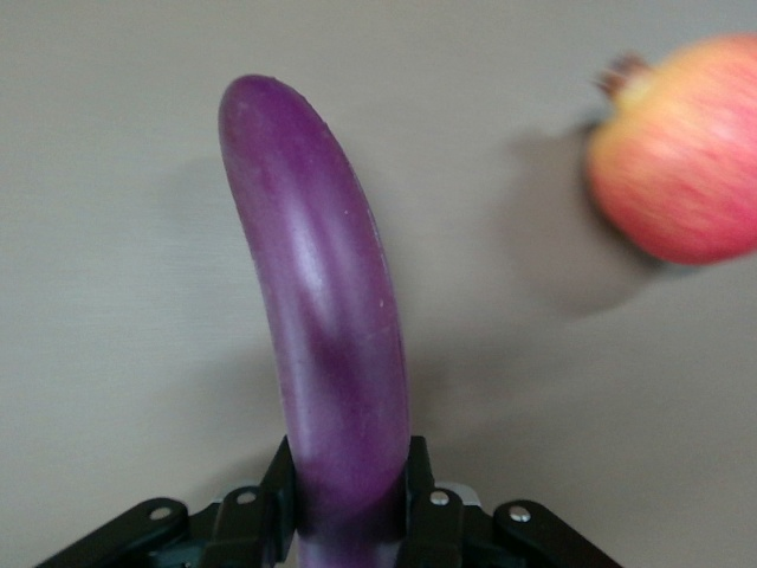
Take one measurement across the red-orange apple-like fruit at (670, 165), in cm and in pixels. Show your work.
Physical size ~ 7.2 cm
Edge pixels: (670, 56), (670, 262)
Size in the image = 262 - 56 = 206 px
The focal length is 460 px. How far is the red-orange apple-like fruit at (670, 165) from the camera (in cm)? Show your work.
Distance = focal length * physical size / size in the image = 460 * 7.2 / 206 = 16.1 cm
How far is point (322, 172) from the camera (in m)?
0.11
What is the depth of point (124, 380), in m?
0.17
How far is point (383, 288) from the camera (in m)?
0.12
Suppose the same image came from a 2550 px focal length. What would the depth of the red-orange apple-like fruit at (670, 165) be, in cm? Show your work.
Distance = focal length * physical size / size in the image = 2550 * 7.2 / 206 = 89.1 cm
